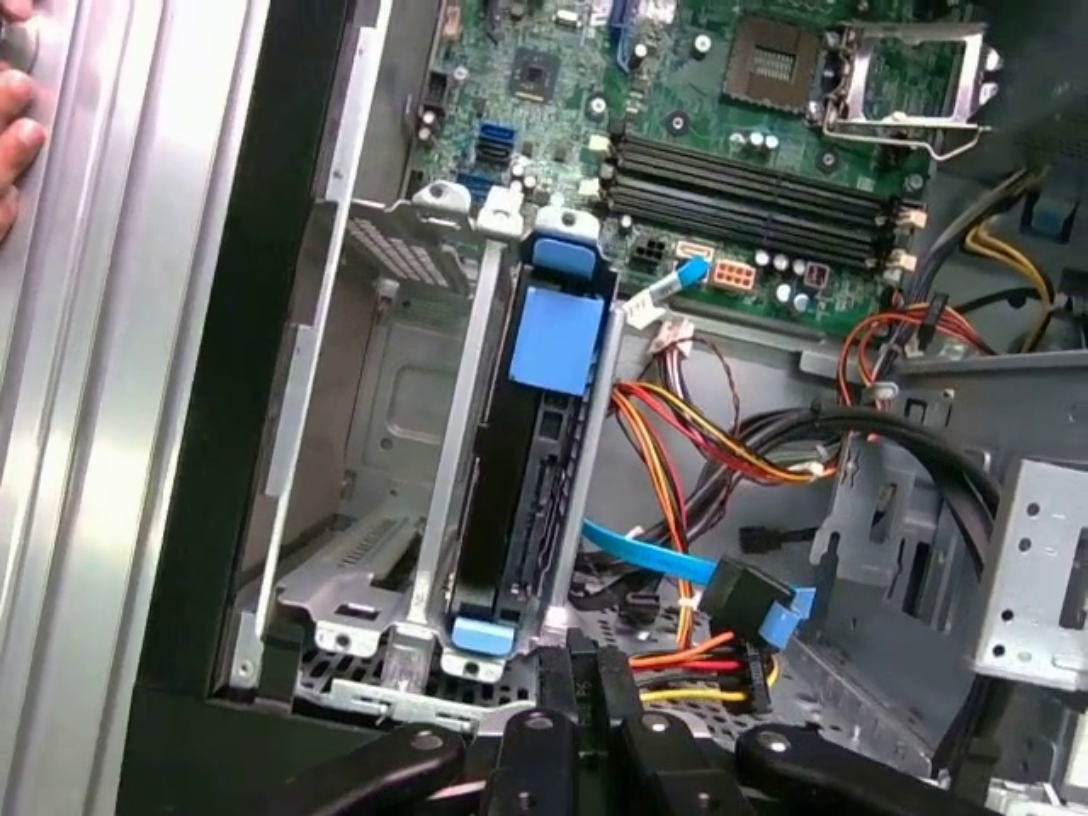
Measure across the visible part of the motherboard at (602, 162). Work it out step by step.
Real span ≈ 24.8 cm
Endpoints: (414, 158), (929, 169)
Apparent span = sqrt((929 - 414)^2 + (169 - 158)^2) = 515 px
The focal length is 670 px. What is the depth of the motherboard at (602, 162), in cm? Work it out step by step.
Depth = focal length * real span / apparent span = 670 * 24.8 / 515 = 32.3 cm
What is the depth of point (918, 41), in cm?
31.0
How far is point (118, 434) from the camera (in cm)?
33.4
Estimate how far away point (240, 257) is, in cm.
16.2
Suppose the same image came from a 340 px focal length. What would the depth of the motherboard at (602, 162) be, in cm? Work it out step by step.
Depth = focal length * real span / apparent span = 340 * 24.8 / 515 = 16.4 cm
